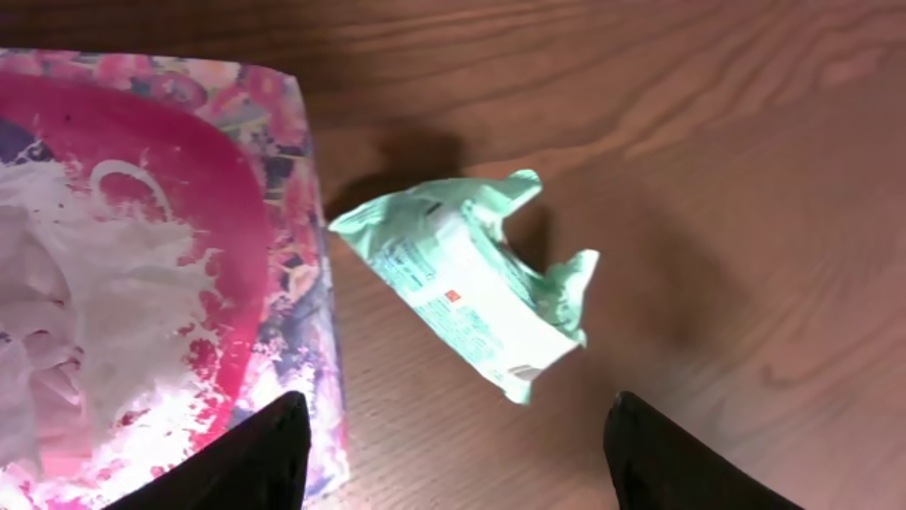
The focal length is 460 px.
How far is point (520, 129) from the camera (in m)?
0.227
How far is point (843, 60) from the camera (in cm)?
37.6
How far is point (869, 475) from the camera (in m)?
0.436
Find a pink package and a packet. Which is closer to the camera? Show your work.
Pink package: at (128, 284), depth ≈ 10.2 cm
Packet: at (474, 284), depth ≈ 16.9 cm
Compare the depths: 10.2 < 16.9
Answer: pink package
